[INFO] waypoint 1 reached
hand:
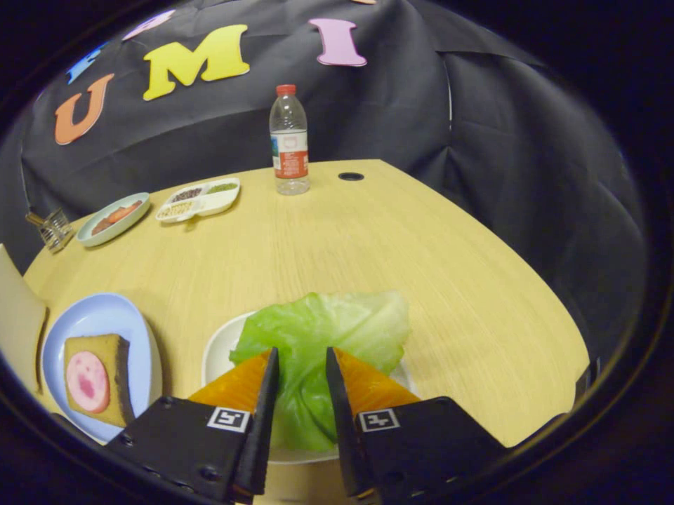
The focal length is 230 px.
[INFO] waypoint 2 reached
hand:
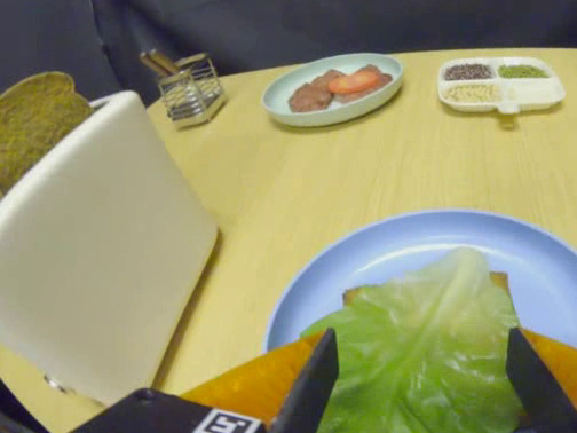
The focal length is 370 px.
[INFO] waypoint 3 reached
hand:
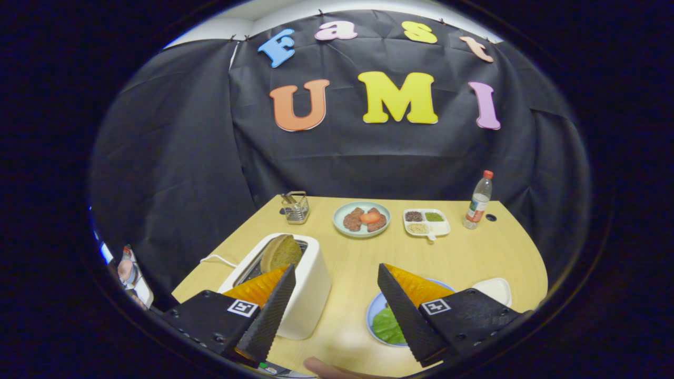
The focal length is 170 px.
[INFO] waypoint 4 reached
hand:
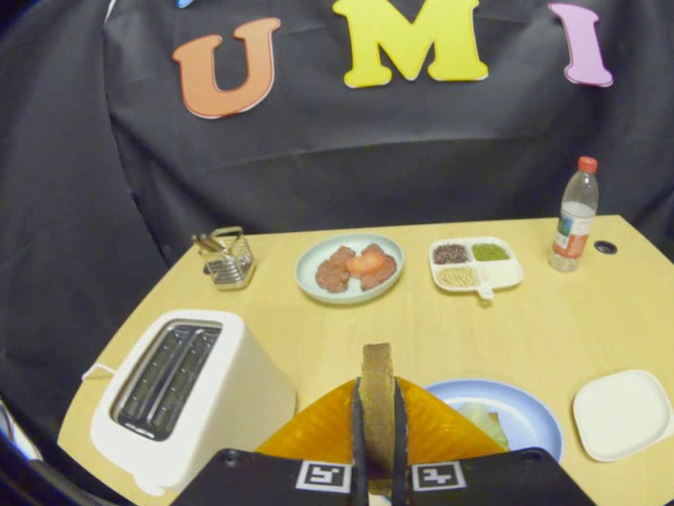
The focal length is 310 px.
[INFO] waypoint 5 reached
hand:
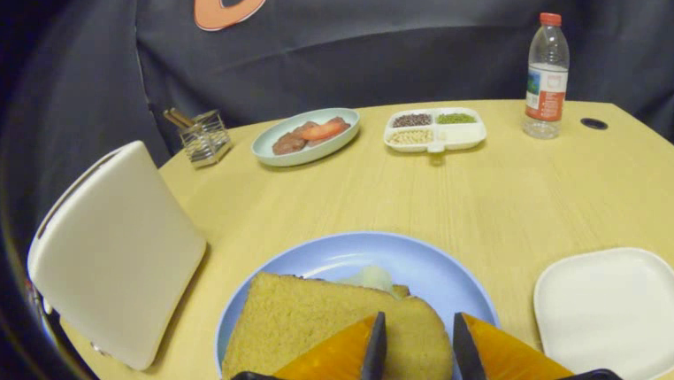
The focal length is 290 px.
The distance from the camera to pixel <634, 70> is 39.6 cm.
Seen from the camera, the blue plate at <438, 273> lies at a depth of 19.6 cm.
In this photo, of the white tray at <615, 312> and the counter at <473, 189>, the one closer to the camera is the white tray.
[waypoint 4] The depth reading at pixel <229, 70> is 66.0 cm.
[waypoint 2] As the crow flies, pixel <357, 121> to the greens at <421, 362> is 34.0 cm.
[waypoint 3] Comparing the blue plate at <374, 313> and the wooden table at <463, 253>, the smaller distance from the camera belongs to the blue plate.
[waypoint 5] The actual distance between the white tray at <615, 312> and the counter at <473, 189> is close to 22.3 cm.
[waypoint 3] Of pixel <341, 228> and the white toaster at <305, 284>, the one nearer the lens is the white toaster at <305, 284>.
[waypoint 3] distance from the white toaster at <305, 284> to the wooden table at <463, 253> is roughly 45.1 cm
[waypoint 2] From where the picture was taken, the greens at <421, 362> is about 16.8 cm away.
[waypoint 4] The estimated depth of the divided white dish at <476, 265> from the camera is 49.8 cm.
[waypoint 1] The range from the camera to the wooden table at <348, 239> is 29.6 cm.
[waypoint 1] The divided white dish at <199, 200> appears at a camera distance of 35.8 cm.
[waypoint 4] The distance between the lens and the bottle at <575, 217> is 38.9 cm.
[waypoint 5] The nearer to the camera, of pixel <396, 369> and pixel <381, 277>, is pixel <396, 369>.
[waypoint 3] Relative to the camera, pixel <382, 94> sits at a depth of 64.3 cm.
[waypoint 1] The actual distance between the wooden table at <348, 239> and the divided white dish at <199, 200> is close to 29.3 cm.
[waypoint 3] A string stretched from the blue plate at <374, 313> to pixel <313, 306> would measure 12.8 cm.
